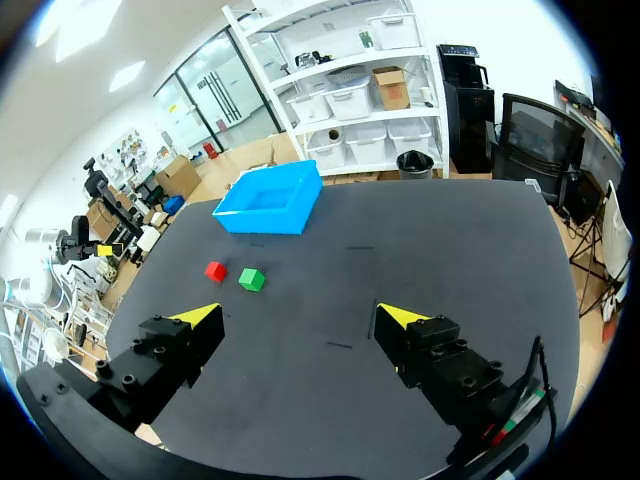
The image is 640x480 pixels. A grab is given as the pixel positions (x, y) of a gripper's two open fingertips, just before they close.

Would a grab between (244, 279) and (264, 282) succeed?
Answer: Yes

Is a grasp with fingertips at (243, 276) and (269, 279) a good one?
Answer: Yes

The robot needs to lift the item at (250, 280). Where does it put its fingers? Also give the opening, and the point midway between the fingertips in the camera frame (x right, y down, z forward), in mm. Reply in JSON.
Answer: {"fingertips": [[247, 300], [266, 265]], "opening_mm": 75, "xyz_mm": [-91, 87, 364]}

